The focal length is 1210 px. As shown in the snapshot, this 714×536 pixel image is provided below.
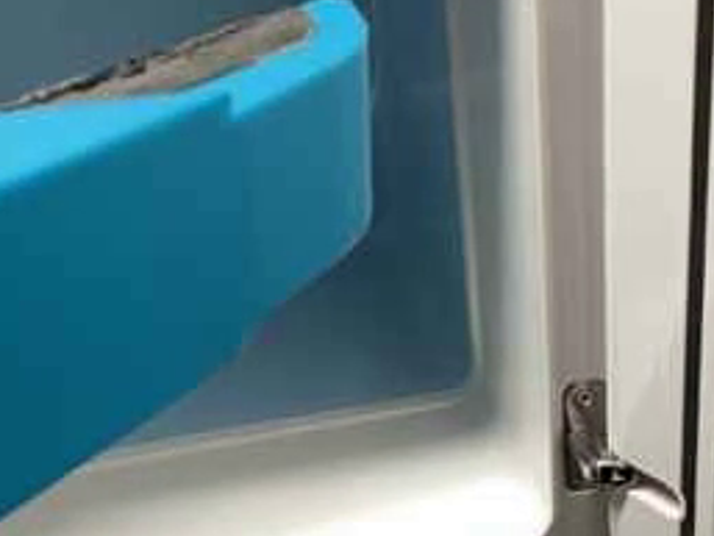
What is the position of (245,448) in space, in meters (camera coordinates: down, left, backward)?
(0.058, 0.035, -0.390)

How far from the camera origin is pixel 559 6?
270 millimetres

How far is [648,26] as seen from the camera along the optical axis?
25.5 centimetres

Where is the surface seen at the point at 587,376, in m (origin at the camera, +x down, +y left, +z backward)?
(0.028, -0.061, -0.315)

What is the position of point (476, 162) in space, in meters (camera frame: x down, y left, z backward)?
(-0.031, -0.035, -0.350)

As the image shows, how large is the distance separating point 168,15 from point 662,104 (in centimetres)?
25.2

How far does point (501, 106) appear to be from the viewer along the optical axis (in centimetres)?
31.2

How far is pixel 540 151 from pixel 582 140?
10 mm

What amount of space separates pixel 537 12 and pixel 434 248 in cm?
16.3

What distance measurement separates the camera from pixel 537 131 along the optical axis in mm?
286

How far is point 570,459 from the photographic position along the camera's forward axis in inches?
12.76

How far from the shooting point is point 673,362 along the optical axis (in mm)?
282

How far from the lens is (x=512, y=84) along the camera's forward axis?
0.299 m

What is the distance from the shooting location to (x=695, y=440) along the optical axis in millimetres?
284

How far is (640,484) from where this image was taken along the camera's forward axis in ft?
1.025
